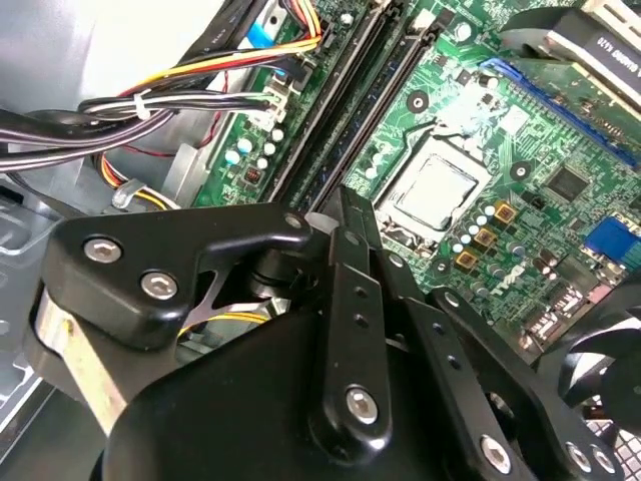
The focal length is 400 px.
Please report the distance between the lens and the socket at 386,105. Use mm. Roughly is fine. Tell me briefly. 209 mm, roughly.
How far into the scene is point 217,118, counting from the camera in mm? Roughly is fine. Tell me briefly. I'd estimate 216 mm.
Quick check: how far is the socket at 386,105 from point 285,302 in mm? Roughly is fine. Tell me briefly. ~134 mm
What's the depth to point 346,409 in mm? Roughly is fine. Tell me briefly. About 62 mm from the camera.
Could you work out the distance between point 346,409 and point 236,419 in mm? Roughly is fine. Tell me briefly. About 17 mm, straight-line.
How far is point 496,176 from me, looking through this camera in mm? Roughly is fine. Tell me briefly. 232 mm or so.
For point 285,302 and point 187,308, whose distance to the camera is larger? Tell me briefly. I'd go with point 285,302.
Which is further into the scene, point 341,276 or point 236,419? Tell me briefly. Farther: point 341,276
